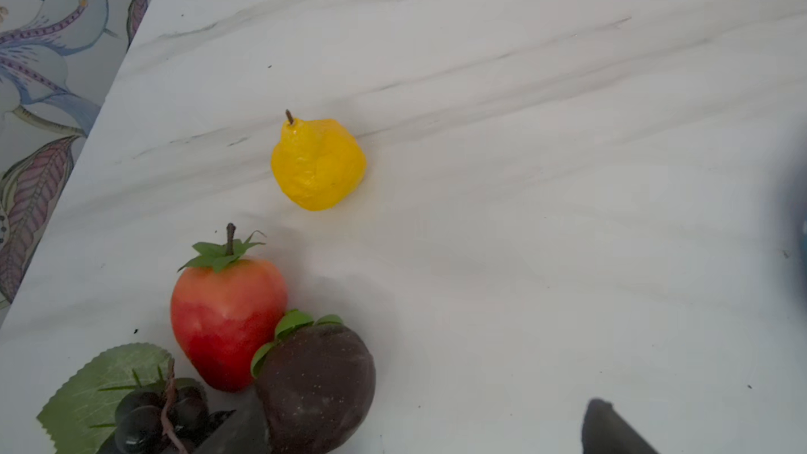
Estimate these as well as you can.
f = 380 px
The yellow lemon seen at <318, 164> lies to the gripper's left.
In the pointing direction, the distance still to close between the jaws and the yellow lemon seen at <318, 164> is fourteen centimetres.
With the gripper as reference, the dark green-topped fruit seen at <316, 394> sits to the left.
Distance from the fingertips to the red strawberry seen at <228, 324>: fourteen centimetres.
